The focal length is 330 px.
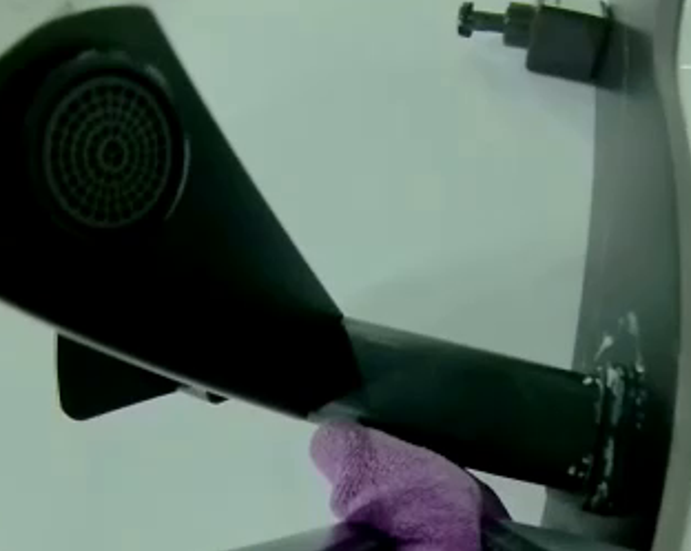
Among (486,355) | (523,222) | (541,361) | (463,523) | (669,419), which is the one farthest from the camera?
(523,222)

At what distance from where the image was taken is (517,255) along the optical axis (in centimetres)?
19.3

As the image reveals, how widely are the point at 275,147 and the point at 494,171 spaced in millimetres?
183

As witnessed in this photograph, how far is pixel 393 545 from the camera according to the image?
0.254 feet

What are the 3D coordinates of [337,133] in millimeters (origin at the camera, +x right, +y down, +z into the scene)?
(-10, -119, 288)

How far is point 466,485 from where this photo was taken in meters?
0.081

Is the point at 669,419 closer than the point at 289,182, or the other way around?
the point at 669,419

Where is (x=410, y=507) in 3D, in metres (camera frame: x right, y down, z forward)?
(0.016, 0.067, 0.081)

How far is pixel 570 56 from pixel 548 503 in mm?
366

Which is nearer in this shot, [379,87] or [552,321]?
[552,321]

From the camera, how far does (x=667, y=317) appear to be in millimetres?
68

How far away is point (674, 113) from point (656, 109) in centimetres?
1.1

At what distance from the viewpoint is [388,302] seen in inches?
8.01

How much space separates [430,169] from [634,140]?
0.458 ft

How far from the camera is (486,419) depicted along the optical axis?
9.0 centimetres

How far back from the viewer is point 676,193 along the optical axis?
0.079m

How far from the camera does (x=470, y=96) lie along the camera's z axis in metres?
0.277

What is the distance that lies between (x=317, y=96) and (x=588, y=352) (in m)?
0.317

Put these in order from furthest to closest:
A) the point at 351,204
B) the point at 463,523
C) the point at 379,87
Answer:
the point at 379,87
the point at 351,204
the point at 463,523

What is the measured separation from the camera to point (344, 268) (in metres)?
0.223

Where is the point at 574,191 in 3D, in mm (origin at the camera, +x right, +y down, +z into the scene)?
(157, -68, 204)

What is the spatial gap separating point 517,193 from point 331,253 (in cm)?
13.5

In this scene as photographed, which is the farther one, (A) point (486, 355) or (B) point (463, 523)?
(A) point (486, 355)
